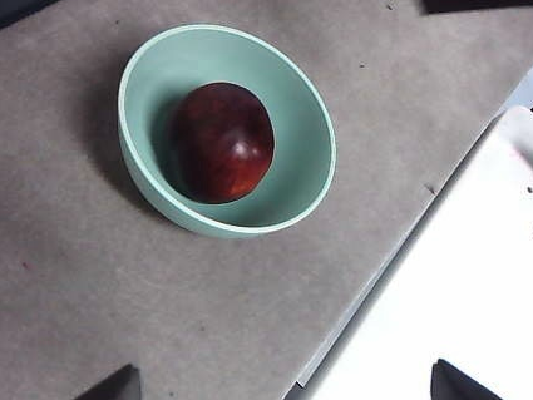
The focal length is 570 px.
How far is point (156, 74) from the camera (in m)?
0.314
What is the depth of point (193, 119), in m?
0.294
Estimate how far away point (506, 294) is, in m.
0.426
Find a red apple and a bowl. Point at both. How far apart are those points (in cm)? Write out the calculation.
Red apple: pixel (221, 146), depth ≈ 29.1 cm
Bowl: pixel (187, 58), depth ≈ 32.1 cm
Gap in the image plane ≈ 5.9 cm
Depth gap = 32.1 - 29.1 = 3.0 cm
Total distance = √(gap in the image plane² + depth gap²) = √(5.9² + 3.0²) = 6.6 cm
